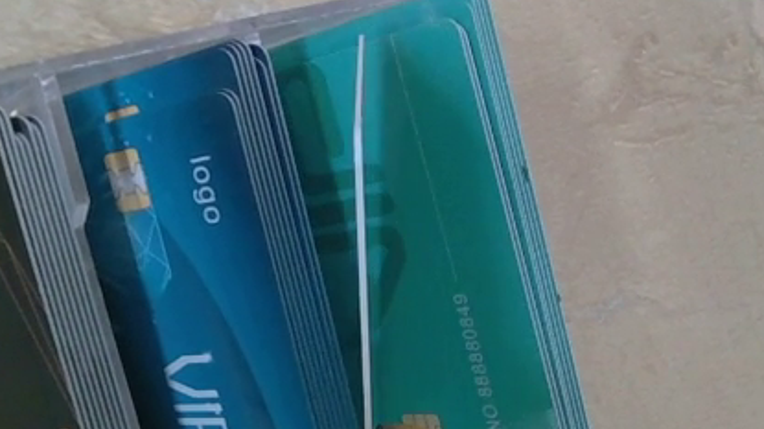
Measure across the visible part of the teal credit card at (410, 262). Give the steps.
Actual span ≈ 3.8 cm
Endpoints: (327, 283), (540, 232)
Span in pixels = √((540 - 327)² + (283 - 232)²) = 219 px
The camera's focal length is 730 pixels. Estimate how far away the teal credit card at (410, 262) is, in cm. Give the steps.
Distance = focal length · actual span / span in pixels = 730 · 3.8 / 219 = 12.7 cm
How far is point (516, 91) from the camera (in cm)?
20.9
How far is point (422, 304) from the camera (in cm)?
12.7
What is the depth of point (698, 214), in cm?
23.6
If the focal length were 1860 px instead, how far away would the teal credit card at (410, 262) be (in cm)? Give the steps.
Distance = focal length · actual span / span in pixels = 1860 · 3.8 / 219 = 32.3 cm
